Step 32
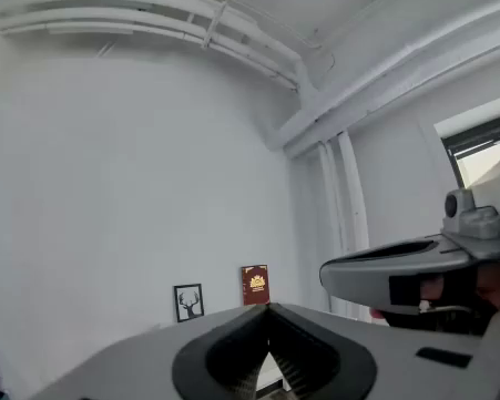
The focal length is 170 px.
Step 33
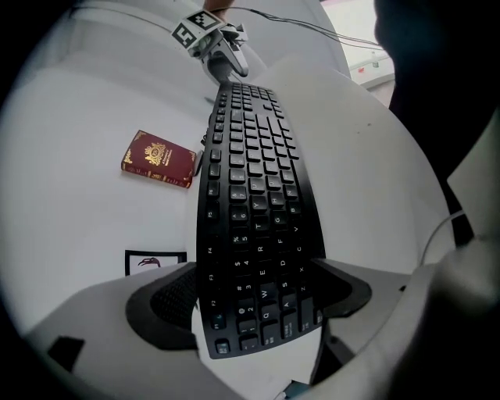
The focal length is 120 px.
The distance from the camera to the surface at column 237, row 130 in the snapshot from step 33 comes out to 5 inches.
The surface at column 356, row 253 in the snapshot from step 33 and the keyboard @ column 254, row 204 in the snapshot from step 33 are 5 inches apart.
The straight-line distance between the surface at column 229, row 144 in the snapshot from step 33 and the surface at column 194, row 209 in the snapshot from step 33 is 11 inches.
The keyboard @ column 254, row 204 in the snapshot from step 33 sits 4 inches from the camera.
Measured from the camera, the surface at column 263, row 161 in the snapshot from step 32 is 53 inches away.
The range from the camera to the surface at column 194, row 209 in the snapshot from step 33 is 14 inches.
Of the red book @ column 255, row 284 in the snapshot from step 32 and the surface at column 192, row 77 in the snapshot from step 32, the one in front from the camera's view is the red book @ column 255, row 284 in the snapshot from step 32.
